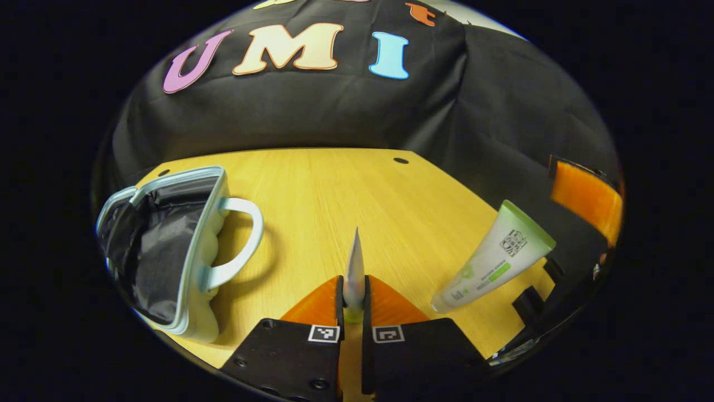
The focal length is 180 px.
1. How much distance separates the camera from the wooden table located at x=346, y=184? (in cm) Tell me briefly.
Depth: 36.6 cm.
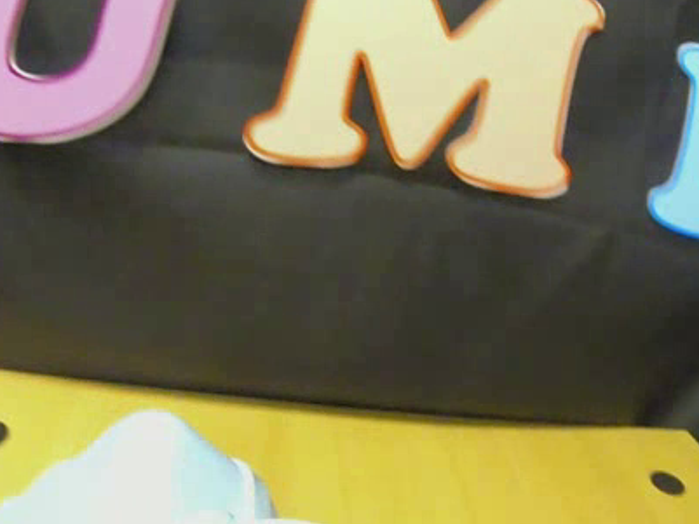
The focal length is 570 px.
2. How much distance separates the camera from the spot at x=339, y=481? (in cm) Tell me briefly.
Depth: 50.5 cm.
